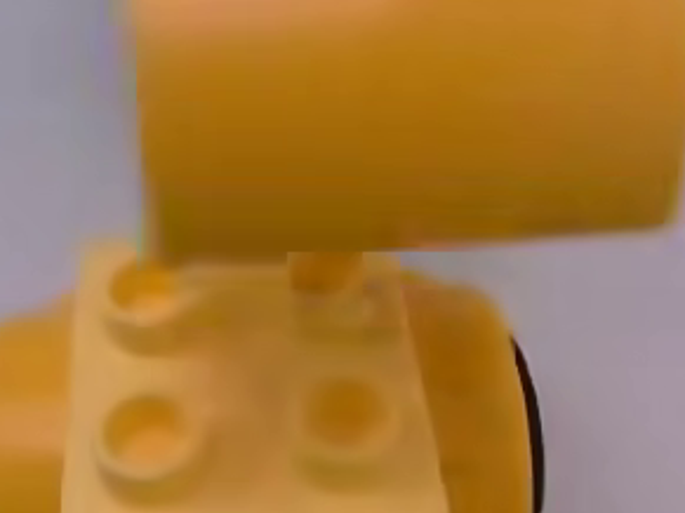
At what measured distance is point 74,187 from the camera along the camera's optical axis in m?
0.164

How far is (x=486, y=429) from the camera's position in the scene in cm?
9.2

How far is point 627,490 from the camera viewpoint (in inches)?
4.77

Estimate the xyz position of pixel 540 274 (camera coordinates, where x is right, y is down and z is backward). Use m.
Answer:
(0.031, 0.003, -0.151)

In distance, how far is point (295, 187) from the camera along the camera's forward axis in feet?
0.196

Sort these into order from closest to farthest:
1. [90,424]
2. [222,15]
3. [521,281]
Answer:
1. [222,15]
2. [90,424]
3. [521,281]

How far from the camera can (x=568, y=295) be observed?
5.79 inches

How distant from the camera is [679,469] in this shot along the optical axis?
12.4cm

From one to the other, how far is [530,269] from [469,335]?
0.186ft

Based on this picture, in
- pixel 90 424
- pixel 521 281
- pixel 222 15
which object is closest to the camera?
pixel 222 15

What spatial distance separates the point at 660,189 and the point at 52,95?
147mm

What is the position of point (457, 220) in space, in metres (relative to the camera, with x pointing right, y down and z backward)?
(0.008, -0.002, -0.062)

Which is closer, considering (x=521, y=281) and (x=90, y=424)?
(x=90, y=424)

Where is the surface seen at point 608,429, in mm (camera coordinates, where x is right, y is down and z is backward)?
(37, 24, -128)

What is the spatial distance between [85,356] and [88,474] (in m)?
0.012

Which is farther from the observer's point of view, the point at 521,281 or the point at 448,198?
the point at 521,281

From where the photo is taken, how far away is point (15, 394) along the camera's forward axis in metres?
0.090

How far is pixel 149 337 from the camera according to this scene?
82 millimetres

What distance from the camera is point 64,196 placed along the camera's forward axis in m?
0.162

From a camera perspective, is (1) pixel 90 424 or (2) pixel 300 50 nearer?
(2) pixel 300 50

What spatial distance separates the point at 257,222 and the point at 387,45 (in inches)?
0.54

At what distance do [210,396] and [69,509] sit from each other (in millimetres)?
15
